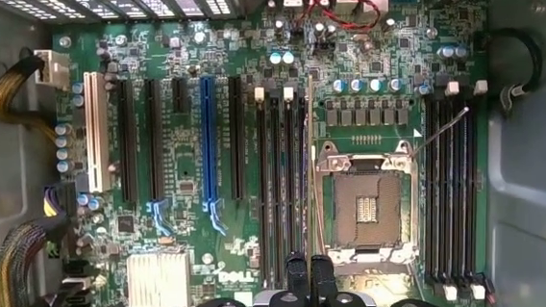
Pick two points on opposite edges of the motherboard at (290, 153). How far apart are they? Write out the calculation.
Actual size ≈ 31.5 cm
Edge pixels: (57, 157), (485, 151)
Size in the image = √((485 − 57)² + (157 − 151)²) = 428 px
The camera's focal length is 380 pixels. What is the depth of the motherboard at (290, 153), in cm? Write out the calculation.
Distance = focal length × actual size / size in the image = 380 × 31.5 / 428 = 28.0 cm
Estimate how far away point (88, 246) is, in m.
0.29
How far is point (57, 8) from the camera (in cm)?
24.5
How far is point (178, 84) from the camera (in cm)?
27.2
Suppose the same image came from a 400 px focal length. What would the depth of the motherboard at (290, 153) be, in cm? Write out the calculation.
Distance = focal length × actual size / size in the image = 400 × 31.5 / 428 = 29.4 cm
